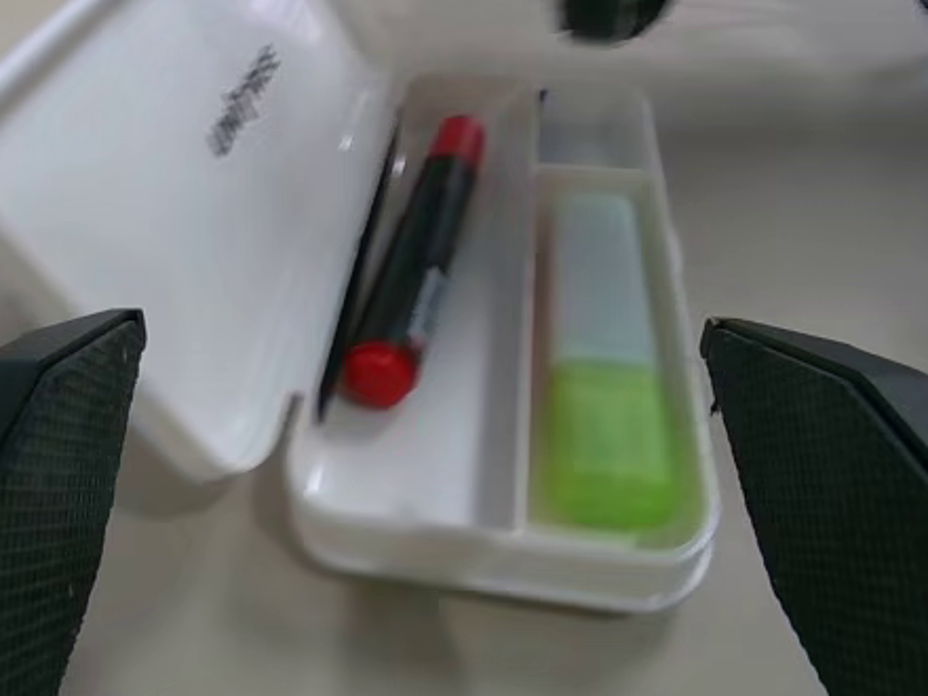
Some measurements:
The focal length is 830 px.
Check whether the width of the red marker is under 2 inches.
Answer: Yes
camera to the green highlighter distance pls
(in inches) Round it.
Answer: Roughly 7 inches
